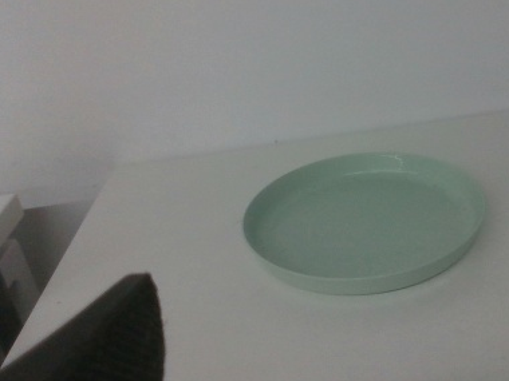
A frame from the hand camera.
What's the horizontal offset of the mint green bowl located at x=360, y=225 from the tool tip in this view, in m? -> The TCP must translate sideways to align with the mint green bowl located at x=360, y=225, by 0.018 m to the right.
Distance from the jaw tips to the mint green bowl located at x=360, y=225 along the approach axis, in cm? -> Looking down the gripper's axis, the fingertips are behind the mint green bowl located at x=360, y=225 by 31.0 cm.
